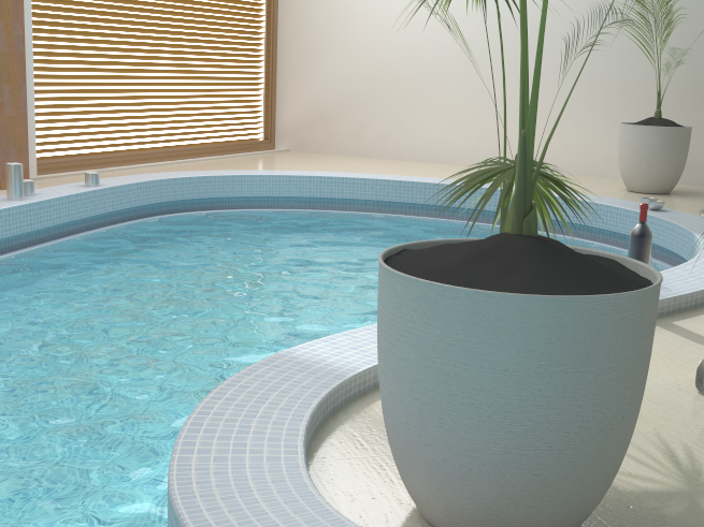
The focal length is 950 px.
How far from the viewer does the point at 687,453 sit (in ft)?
9.34

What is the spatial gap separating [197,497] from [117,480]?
95 cm

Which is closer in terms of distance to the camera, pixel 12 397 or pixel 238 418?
pixel 238 418

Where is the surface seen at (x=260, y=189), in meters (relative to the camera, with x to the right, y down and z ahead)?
(-0.85, -0.69, 8.83)

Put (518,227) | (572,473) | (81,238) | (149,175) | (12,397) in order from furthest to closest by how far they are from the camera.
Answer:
1. (149,175)
2. (81,238)
3. (12,397)
4. (518,227)
5. (572,473)

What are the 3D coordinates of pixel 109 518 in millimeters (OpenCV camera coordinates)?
(-726, 764, 2822)

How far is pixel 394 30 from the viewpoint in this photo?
11231mm

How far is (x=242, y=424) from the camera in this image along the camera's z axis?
271 cm

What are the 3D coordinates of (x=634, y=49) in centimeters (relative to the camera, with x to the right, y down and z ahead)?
(294, -223, 1002)

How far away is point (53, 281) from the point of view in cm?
576

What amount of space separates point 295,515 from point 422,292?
1.96 ft

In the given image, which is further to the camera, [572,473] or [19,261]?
[19,261]

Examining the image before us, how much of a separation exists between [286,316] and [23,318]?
4.53 ft

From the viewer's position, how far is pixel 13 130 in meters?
7.73

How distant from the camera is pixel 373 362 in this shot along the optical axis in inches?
131

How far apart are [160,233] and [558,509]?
577 cm

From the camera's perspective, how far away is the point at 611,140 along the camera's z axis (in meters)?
10.3

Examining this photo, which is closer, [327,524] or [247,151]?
[327,524]

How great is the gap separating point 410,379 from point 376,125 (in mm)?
9607

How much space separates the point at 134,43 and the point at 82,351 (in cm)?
632

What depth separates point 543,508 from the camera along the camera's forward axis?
2.12 metres

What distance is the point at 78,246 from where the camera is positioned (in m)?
6.86

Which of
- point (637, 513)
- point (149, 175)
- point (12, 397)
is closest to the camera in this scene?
point (637, 513)
